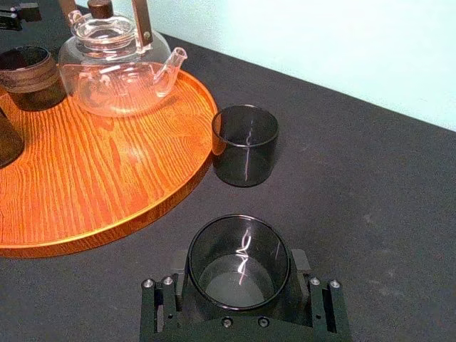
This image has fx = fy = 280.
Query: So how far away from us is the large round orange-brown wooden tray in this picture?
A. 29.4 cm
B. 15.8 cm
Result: A. 29.4 cm
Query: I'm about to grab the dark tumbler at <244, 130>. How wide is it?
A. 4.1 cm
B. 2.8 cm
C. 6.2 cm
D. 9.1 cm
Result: C. 6.2 cm
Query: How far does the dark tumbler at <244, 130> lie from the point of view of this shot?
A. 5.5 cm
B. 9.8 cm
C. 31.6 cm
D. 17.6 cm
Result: C. 31.6 cm
